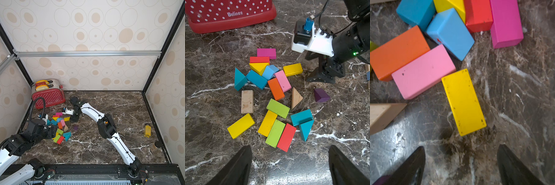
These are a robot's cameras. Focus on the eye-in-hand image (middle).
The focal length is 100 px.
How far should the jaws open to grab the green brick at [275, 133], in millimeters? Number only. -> 30
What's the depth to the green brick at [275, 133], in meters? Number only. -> 0.267
